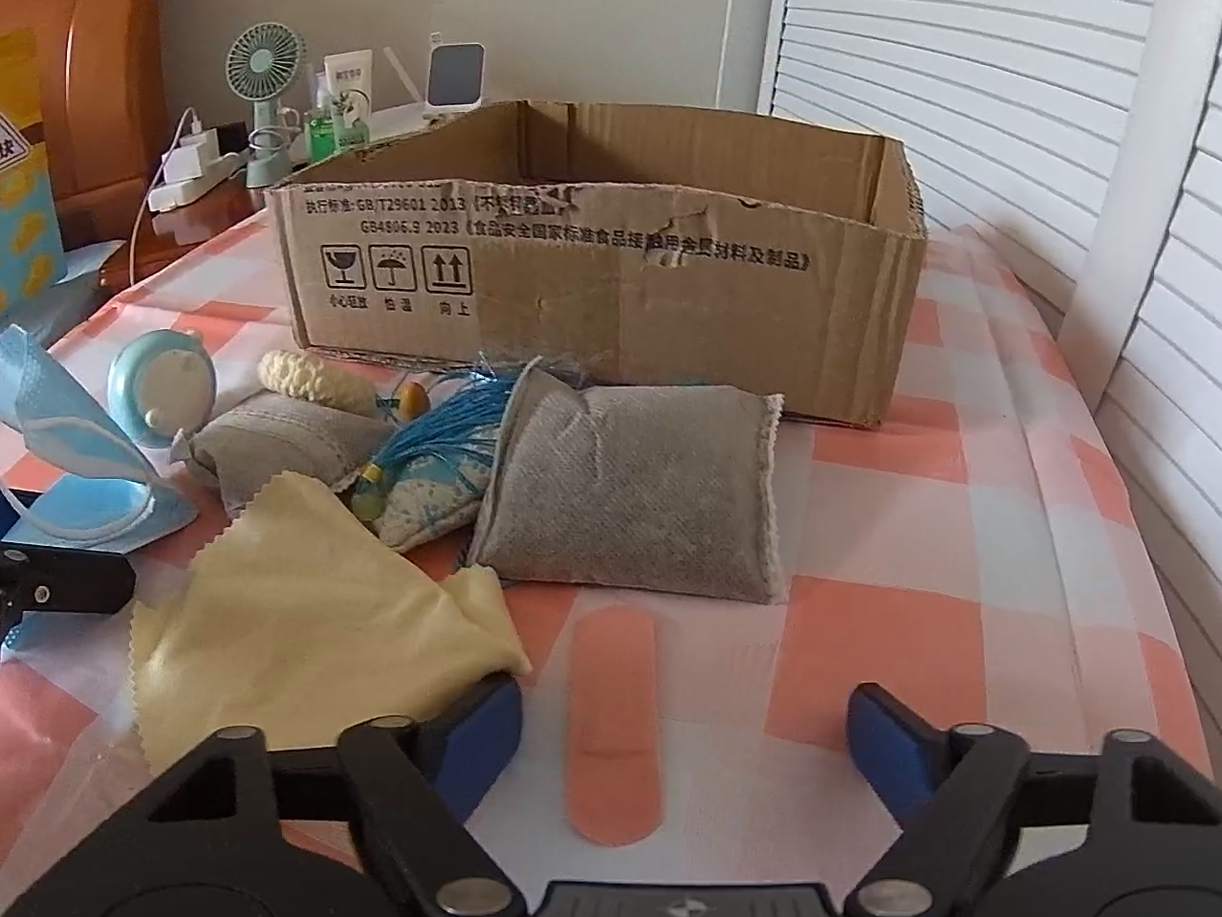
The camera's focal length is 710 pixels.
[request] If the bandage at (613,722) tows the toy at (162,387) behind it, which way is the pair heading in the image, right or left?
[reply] right
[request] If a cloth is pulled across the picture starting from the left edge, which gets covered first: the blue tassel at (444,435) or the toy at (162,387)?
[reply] the toy
